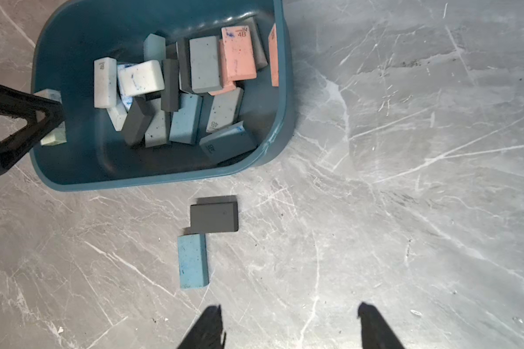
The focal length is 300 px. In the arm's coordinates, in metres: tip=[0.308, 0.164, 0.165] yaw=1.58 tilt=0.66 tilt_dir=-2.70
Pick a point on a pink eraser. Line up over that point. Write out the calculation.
Pink eraser: at (240, 64)
Spot straight below the gripper: (350, 247)
Gap right in the picture ~ -0.089 m
Gap up in the picture ~ 0.143 m
Picture right, in the arm's axes = (cos(yaw), sin(yaw)) = (cos(1.58), sin(1.58)) = (-0.009, 1.000)
Picture up, in the arm's axes = (-sin(yaw), cos(yaw)) = (-1.000, -0.009)
Move = gap right * picture right + gap up * picture up = -0.089 * (-0.009, 1.000) + 0.143 * (-1.000, -0.009) = (-0.142, -0.090) m
New position = tip + move = (0.308, 0.164) + (-0.142, -0.090) = (0.166, 0.074) m
Distance to move = sqrt((-0.142)**2 + (-0.090)**2) = 0.168 m
Lined up to begin with (within 0.02 m)? 0.168 >= 0.02, so no
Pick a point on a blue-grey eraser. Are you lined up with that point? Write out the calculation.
Blue-grey eraser: at (187, 117)
Spot straight below the gripper: (350, 247)
Gap right in the picture ~ -0.150 m
Gap up in the picture ~ 0.106 m
Picture right, in the arm's axes = (cos(yaw), sin(yaw)) = (cos(1.58), sin(1.58)) = (-0.009, 1.000)
Picture up, in the arm's axes = (-sin(yaw), cos(yaw)) = (-1.000, -0.009)
Move = gap right * picture right + gap up * picture up = -0.150 * (-0.009, 1.000) + 0.106 * (-1.000, -0.009) = (-0.105, -0.151) m
New position = tip + move = (0.308, 0.164) + (-0.105, -0.151) = (0.203, 0.013) m
Distance to move = sqrt((-0.105)**2 + (-0.151)**2) = 0.184 m
Lined up (within 0.02 m)? 0.184 >= 0.02, so no
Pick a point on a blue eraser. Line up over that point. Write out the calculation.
Blue eraser: at (190, 243)
Spot straight below the gripper: (350, 247)
Gap right in the picture ~ -0.143 m
Gap up in the picture ~ -0.004 m
Picture right, in the arm's axes = (cos(yaw), sin(yaw)) = (cos(1.58), sin(1.58)) = (-0.009, 1.000)
Picture up, in the arm's axes = (-sin(yaw), cos(yaw)) = (-1.000, -0.009)
Move = gap right * picture right + gap up * picture up = -0.143 * (-0.009, 1.000) + (-0.004) * (-1.000, -0.009) = (0.005, -0.143) m
New position = tip + move = (0.308, 0.164) + (0.005, -0.143) = (0.313, 0.021) m
Distance to move = sqrt(0.005**2 + (-0.143)**2) = 0.143 m
Lined up to begin with (within 0.02 m)? 0.143 >= 0.02, so no
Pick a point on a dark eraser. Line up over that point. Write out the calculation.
Dark eraser: at (213, 217)
Spot straight below the gripper: (350, 247)
Gap right in the picture ~ -0.121 m
Gap up in the picture ~ 0.019 m
Picture right, in the arm's axes = (cos(yaw), sin(yaw)) = (cos(1.58), sin(1.58)) = (-0.009, 1.000)
Picture up, in the arm's axes = (-sin(yaw), cos(yaw)) = (-1.000, -0.009)
Move = gap right * picture right + gap up * picture up = -0.121 * (-0.009, 1.000) + 0.019 * (-1.000, -0.009) = (-0.018, -0.121) m
New position = tip + move = (0.308, 0.164) + (-0.018, -0.121) = (0.290, 0.043) m
Distance to move = sqrt((-0.018)**2 + (-0.121)**2) = 0.122 m
Lined up to begin with (within 0.02 m)? 0.122 >= 0.02, so no
